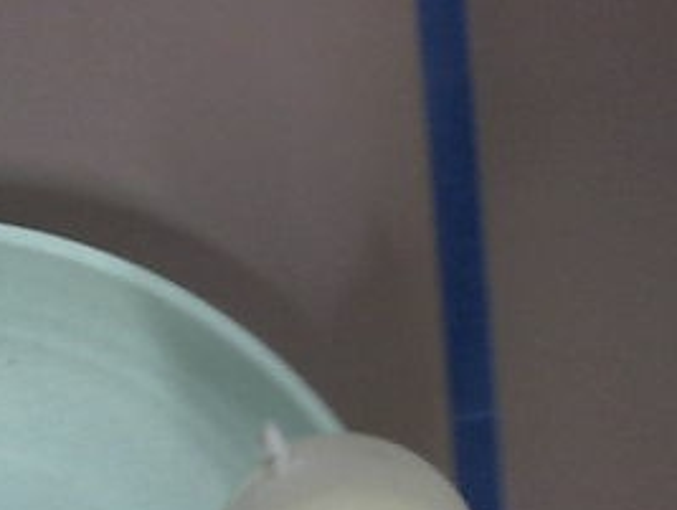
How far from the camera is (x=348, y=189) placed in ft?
0.814

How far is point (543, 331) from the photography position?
25.4 cm

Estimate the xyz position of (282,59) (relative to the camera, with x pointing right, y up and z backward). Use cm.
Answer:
(-1.2, 4.1, -24.5)

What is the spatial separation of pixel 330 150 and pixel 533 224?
4.6 cm

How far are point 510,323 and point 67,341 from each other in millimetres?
94

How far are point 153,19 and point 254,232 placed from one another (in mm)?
49

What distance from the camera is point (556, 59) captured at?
0.820 ft

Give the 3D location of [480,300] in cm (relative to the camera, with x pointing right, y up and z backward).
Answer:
(3.0, -1.0, -25.2)

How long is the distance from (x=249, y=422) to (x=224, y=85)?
0.230ft

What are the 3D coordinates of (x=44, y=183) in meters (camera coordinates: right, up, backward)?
(-0.061, 0.015, -0.242)

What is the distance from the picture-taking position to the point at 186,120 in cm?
24.4

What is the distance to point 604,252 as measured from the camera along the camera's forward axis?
254 mm

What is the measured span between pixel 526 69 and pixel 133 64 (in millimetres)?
82

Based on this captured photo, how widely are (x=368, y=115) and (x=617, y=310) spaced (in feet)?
0.223

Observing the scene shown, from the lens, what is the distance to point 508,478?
0.836 feet

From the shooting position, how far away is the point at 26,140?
241 mm

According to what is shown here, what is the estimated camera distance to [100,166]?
0.243m

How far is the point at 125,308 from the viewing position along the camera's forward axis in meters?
0.231
